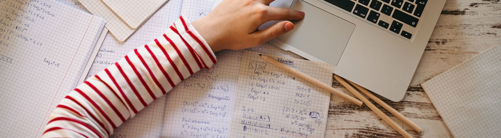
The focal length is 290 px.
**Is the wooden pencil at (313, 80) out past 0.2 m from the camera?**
Yes.

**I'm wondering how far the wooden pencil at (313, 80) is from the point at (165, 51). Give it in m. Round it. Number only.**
0.21

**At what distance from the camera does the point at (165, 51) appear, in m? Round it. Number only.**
0.39

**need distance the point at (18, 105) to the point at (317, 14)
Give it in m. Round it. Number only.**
0.46

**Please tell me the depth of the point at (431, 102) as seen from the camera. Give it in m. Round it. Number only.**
0.43

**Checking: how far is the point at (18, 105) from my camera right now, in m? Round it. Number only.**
0.42

